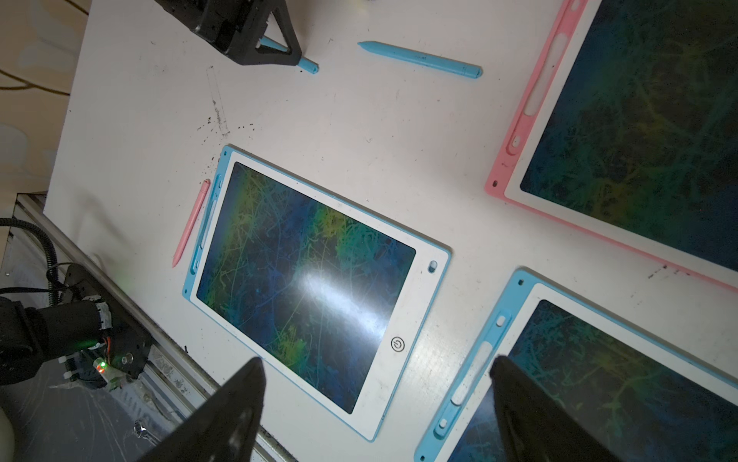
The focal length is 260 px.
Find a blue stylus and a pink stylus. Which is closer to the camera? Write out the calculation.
Blue stylus: at (434, 61), depth: about 23.1 cm
Pink stylus: at (206, 183), depth: about 32.2 cm
Comparison: 23.1 < 32.2
Answer: blue stylus
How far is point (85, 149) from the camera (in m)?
0.414
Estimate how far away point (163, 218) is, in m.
0.352
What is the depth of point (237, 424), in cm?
8.1
